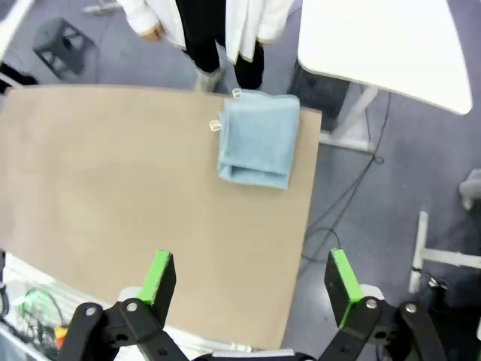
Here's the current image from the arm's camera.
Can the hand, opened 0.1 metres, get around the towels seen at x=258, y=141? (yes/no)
No.
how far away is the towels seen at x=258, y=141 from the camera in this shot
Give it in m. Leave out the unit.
0.629
